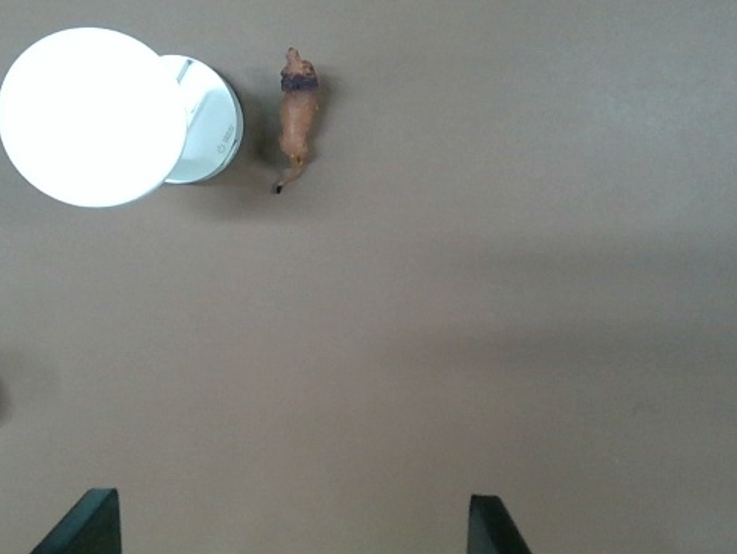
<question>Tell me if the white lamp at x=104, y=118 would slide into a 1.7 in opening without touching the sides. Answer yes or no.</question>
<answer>no</answer>
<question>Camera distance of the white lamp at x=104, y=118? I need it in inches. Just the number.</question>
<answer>14.9</answer>
